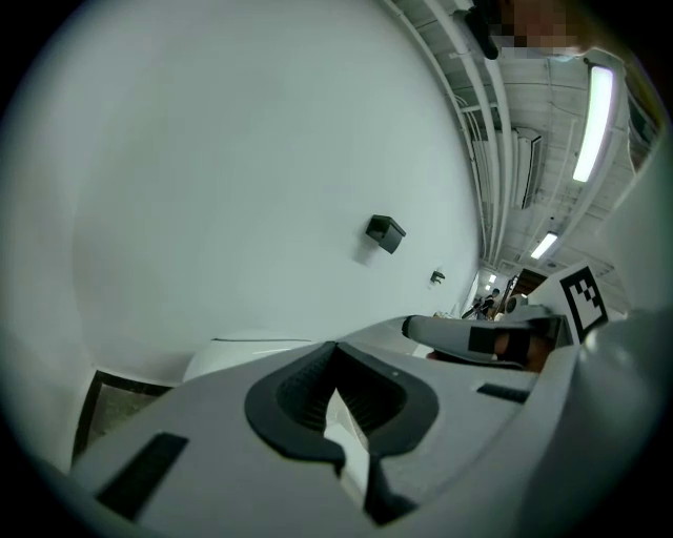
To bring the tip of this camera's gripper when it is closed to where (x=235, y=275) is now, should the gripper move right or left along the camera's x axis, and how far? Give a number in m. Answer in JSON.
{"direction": "left", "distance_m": 0.330}

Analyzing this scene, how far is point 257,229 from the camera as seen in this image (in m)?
0.458

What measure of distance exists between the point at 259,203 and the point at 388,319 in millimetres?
1100

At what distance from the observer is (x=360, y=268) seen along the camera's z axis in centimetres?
77.3

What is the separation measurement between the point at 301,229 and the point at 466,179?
2.018 m

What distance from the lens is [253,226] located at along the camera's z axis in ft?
1.474

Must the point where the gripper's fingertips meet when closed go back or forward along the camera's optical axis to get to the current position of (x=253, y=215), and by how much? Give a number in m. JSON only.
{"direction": "forward", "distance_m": 0.329}

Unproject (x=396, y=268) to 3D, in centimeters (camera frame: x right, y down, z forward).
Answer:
(38.8, 1.3, 97.6)

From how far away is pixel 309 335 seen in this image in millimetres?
721

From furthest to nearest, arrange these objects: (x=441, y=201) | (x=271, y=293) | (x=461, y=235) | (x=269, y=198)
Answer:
(x=461, y=235), (x=441, y=201), (x=271, y=293), (x=269, y=198)

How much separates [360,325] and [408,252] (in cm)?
56.7

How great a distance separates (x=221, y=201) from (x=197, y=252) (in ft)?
0.538

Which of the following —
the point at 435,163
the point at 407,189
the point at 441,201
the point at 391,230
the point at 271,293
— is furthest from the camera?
the point at 441,201

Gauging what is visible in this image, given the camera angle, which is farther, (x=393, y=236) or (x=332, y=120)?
(x=393, y=236)

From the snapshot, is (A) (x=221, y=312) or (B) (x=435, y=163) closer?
(A) (x=221, y=312)

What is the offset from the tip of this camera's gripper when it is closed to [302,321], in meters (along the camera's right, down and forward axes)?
(-0.156, 0.186, 0.558)

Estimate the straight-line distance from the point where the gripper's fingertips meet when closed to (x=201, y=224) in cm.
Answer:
48.9

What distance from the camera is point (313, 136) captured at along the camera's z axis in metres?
0.451

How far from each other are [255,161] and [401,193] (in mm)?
720

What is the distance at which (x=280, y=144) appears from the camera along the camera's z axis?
0.407 meters

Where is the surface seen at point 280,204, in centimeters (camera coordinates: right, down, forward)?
(-17.8, -19.9, 47.3)

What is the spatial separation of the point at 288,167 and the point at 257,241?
0.839ft

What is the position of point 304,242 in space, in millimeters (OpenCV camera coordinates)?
(-115, -88, 565)

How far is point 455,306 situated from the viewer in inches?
111.24

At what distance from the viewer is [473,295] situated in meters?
4.037

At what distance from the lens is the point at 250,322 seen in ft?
1.746

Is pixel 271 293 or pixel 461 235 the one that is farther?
pixel 461 235
